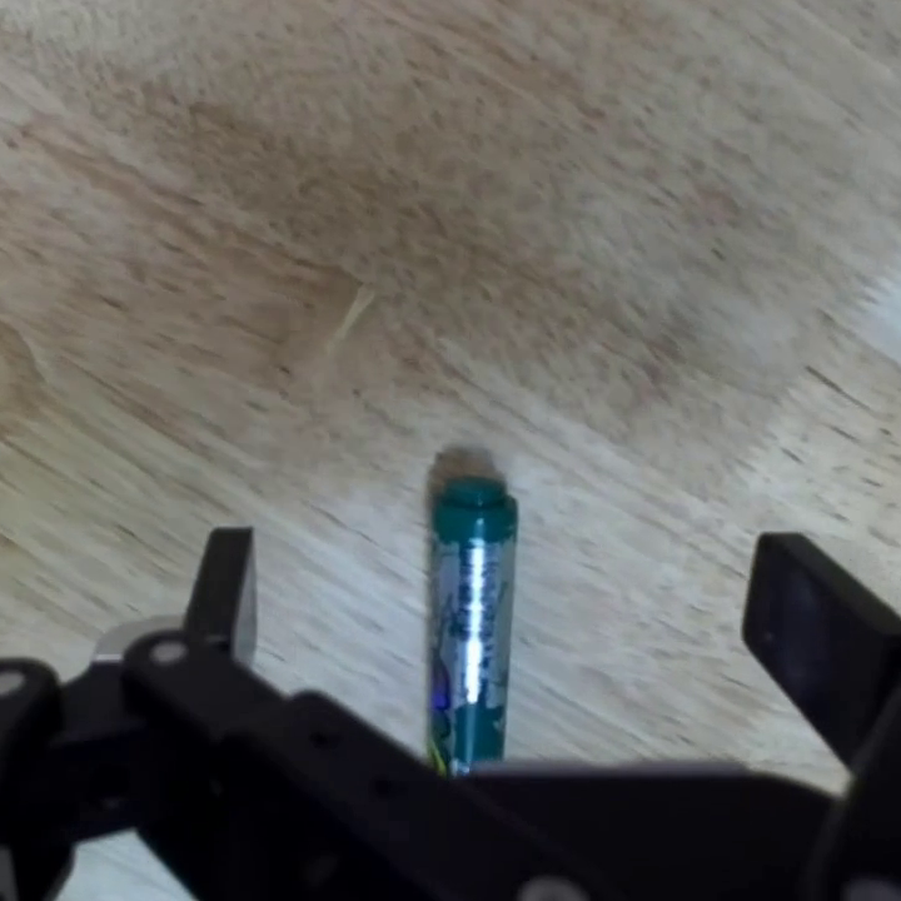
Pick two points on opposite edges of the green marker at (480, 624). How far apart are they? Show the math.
True size ~ 2.0 cm
Edges: (427, 623), (512, 626)
Size in pixels = sqrt((512 - 427)**2 + (626 - 623)**2) = 85 px
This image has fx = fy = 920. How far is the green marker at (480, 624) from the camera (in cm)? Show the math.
Depth = focal length * true size / size in pixels = 920 * 2.0 / 85 = 21.6 cm
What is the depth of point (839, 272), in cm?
21.3
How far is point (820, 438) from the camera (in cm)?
22.0
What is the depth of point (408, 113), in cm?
20.5
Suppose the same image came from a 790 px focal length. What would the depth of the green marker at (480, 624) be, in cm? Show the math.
Depth = focal length * true size / size in pixels = 790 * 2.0 / 85 = 18.6 cm
